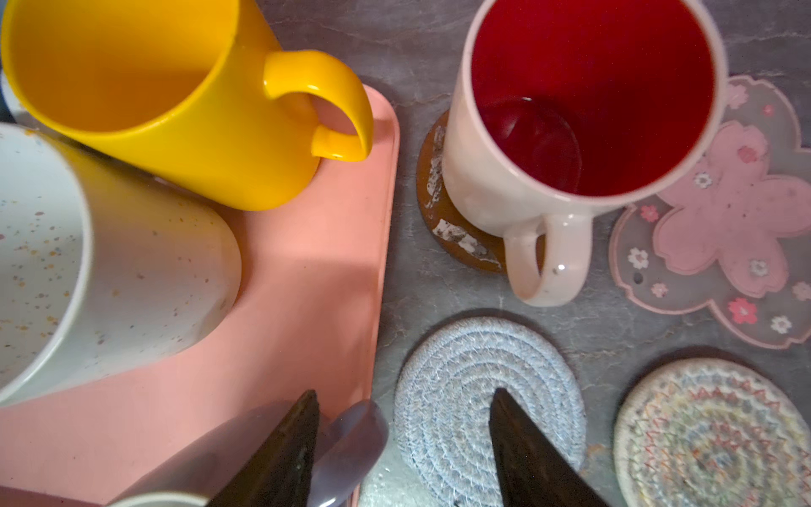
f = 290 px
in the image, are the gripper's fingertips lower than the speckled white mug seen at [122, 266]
yes
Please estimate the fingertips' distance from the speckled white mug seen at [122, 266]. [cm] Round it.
about 10cm
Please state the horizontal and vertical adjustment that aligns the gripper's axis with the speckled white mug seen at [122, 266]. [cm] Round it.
left 9cm; up 4cm
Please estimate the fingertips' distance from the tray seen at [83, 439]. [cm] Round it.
about 21cm
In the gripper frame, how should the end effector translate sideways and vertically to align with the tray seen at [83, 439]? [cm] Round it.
left 19cm; down 9cm
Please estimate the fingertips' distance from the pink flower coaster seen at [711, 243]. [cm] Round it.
about 21cm
